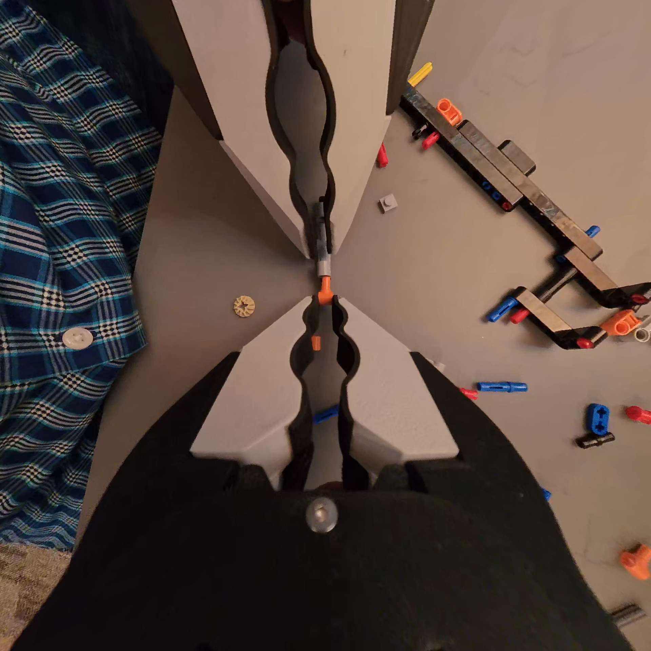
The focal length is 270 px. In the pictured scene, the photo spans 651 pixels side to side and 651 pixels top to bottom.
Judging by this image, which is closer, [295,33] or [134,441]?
[295,33]

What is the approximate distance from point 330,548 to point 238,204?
6.85 inches

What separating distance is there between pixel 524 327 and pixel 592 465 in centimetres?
8.1

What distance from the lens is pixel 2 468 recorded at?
0.136 metres

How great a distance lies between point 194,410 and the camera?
0.240ft

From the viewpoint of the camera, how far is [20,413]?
12.6 centimetres

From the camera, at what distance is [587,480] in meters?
0.146

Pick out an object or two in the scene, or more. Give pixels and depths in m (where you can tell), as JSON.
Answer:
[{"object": "small orange connector", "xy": [324, 292]}, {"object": "grey bush", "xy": [323, 268], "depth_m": 0.151}]

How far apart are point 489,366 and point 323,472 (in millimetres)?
112

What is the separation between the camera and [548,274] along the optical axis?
5.95 inches

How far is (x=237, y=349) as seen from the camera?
16.5 cm

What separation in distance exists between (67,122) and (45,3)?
0.299ft

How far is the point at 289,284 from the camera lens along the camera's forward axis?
164 mm

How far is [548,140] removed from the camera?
0.501 ft

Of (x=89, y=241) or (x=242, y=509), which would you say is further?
(x=89, y=241)

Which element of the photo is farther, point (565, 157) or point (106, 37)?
point (106, 37)

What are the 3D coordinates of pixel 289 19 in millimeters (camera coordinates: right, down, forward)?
(-15, -124, 111)

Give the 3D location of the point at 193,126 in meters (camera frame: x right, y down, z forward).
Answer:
(-0.083, -0.125, 0.171)
